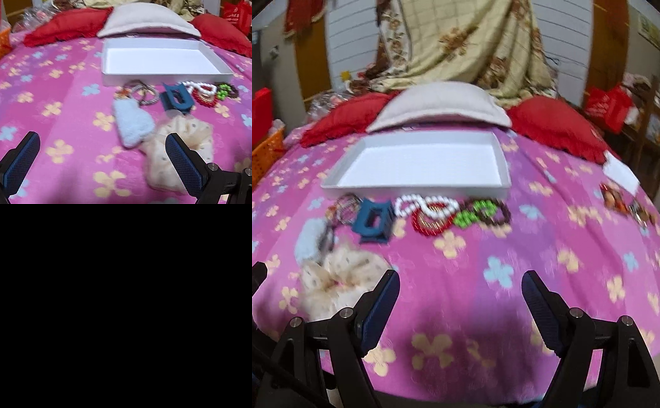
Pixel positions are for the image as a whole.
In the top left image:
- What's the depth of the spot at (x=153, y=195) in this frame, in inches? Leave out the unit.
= 6.4
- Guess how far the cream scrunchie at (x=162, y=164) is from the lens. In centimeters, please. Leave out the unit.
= 16.7
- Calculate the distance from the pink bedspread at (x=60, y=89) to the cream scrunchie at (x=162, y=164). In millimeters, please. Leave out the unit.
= 257
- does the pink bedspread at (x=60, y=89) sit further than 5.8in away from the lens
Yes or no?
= Yes
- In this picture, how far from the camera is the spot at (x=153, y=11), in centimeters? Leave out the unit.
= 54.0
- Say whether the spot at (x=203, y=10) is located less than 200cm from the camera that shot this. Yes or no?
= Yes
